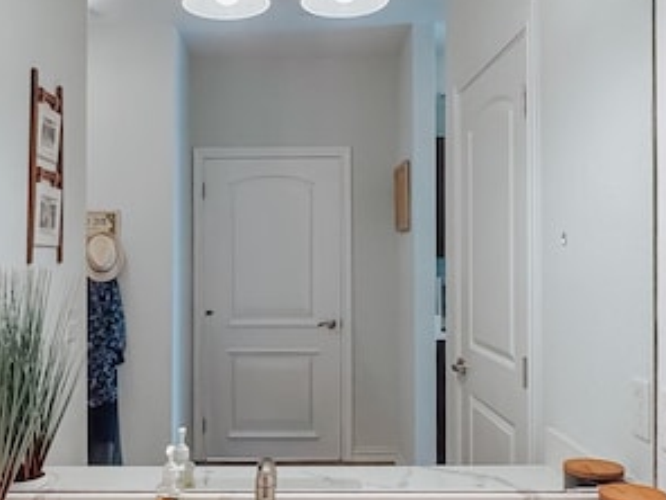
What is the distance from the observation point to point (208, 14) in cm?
155

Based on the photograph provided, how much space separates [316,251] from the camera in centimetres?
161

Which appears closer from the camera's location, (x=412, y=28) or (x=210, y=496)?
(x=210, y=496)

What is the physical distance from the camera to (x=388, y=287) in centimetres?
160

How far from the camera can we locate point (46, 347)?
145 cm

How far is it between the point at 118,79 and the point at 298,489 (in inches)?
34.3

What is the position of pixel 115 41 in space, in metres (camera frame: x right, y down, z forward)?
(-0.42, -0.40, 1.55)

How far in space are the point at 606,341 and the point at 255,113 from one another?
815 mm

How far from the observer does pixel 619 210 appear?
4.66 feet

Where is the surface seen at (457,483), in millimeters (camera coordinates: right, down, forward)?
(236, 440, 1418)

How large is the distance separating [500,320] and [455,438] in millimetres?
250

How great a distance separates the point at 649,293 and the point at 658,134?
0.29 m

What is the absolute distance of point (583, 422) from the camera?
146 cm

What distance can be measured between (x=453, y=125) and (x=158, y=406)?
0.83 meters

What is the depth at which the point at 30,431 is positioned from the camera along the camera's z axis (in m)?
1.31

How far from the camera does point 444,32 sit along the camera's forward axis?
5.25 feet

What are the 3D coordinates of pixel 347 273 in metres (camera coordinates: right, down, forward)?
(0.03, 0.05, 1.60)

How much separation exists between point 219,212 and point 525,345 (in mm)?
669

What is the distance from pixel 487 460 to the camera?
1.46 metres
